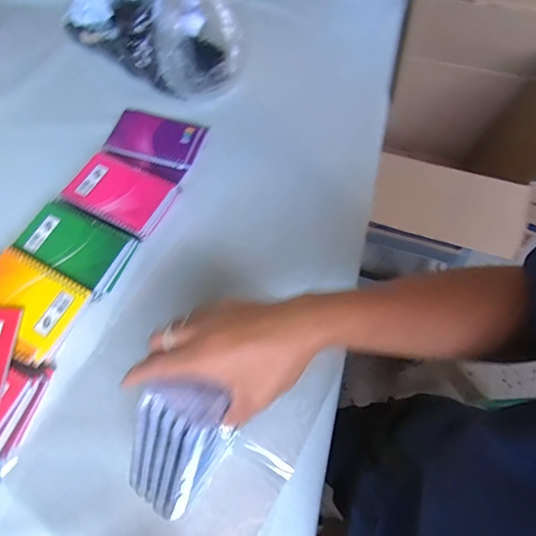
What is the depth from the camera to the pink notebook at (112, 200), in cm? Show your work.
Opposite edges: (77, 173), (164, 215)
True span across the view ≈ 13.2 cm
Apparent span = √((164 − 77)² + (215 − 173)²) = 97 px
Focal length ≈ 410 px
Depth = focal length × true span / apparent span = 410 × 13.2 / 97 = 55.8 cm
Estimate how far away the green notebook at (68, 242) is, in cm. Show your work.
Opposite edges: (29, 222), (119, 277)
True span across the view ≈ 13.5 cm
Apparent span = √((119 − 29)² + (277 − 222)²) = 105 px
Depth = focal length × true span / apparent span = 410 × 13.5 / 105 = 52.7 cm
